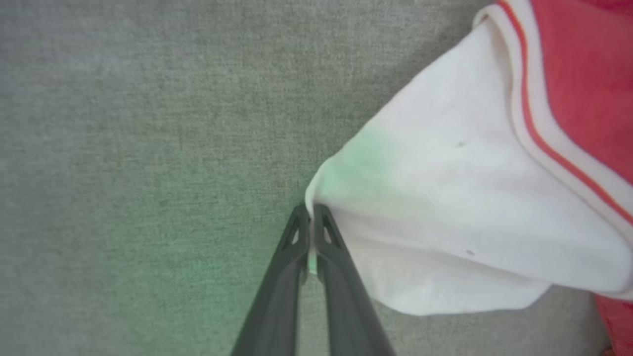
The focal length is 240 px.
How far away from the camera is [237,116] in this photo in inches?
3.41

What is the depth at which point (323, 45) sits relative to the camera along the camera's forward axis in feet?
0.28

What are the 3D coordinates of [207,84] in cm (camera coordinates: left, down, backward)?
(3.8, -3.6, -8.4)

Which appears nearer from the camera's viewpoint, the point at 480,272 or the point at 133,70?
the point at 133,70

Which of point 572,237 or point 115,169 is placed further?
point 572,237

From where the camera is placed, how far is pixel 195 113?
0.09 metres

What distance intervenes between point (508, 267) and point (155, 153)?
157mm

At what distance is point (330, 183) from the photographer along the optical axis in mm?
94

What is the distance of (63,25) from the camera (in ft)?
0.25

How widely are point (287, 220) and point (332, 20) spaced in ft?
0.24

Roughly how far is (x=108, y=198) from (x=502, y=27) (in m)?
0.15

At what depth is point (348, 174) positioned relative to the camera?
93 millimetres

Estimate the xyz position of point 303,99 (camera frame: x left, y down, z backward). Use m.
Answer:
(0.005, -0.032, -0.087)

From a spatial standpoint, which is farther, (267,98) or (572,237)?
(572,237)

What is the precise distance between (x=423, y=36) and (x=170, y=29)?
0.289 ft

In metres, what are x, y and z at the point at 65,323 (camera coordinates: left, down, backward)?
(0.111, 0.059, -0.100)

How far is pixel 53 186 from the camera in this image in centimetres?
8.6

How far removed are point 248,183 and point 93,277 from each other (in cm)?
7.6

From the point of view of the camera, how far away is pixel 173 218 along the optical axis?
0.09 m

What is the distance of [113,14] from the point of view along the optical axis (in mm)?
77

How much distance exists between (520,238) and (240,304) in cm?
12.8
